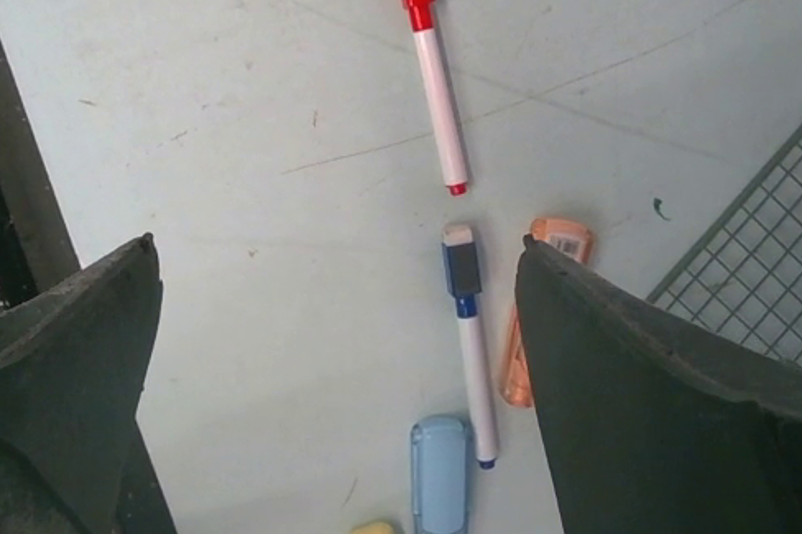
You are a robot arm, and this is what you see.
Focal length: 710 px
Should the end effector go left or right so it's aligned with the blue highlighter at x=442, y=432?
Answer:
Going by the photo, right.
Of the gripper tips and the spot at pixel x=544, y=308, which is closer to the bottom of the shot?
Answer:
The spot at pixel x=544, y=308 is nearer the bottom of the shot than the gripper tips.
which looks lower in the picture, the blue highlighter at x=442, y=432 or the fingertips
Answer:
In the picture, the blue highlighter at x=442, y=432 appears lower than the fingertips.
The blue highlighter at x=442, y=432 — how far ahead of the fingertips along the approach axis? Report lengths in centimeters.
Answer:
2.4 cm or so.
